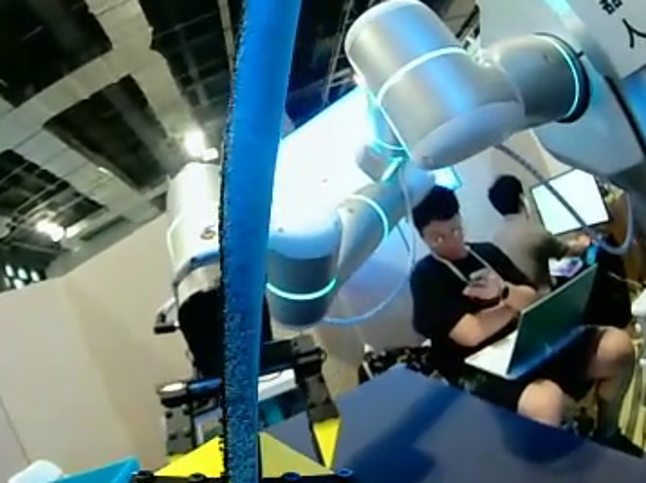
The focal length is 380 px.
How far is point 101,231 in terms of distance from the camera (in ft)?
21.572

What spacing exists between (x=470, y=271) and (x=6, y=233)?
7.124m

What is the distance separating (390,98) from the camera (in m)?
0.369

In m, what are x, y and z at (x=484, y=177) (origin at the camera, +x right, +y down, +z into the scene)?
(1.096, -0.447, 2.392)

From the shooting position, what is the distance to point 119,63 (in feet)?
12.902

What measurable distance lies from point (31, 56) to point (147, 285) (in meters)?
3.168

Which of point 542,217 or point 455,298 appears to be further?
point 542,217

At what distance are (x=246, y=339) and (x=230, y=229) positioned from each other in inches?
0.74

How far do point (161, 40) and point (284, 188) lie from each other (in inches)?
137.57

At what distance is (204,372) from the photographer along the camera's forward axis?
285 millimetres

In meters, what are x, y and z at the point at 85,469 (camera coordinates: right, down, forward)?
(-1.532, 1.515, 1.842)

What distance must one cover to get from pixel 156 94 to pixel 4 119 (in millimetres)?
2178

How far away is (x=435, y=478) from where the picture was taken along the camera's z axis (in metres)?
0.440

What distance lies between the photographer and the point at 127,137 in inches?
206.59

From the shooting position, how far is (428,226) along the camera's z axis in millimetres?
1335

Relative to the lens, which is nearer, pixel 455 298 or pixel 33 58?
pixel 455 298

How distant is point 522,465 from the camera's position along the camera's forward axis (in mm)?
376

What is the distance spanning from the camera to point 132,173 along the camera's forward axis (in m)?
6.049

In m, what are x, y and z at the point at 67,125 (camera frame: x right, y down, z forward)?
(-3.368, -1.738, 4.220)

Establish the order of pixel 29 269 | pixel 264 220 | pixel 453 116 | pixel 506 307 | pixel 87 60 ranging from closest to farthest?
1. pixel 264 220
2. pixel 453 116
3. pixel 506 307
4. pixel 87 60
5. pixel 29 269

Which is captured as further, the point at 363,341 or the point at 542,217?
the point at 542,217

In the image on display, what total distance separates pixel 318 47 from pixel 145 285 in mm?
4980

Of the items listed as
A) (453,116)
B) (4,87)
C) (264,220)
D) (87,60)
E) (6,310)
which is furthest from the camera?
(87,60)
